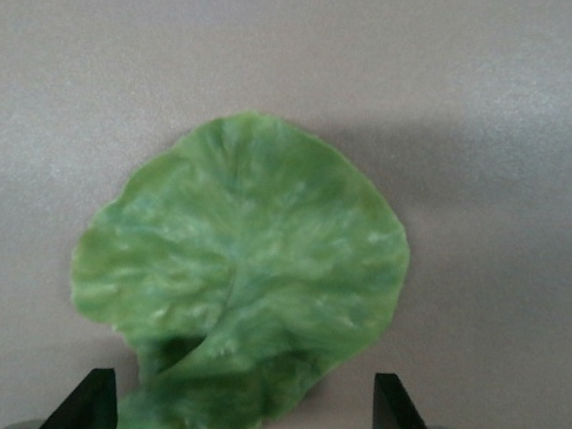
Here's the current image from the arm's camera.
the leaf at (241, 277) observed depth (inches):
6.7
point (154, 381) observed depth (inches):
6.5
camera range to point (162, 163) (inches):
6.5
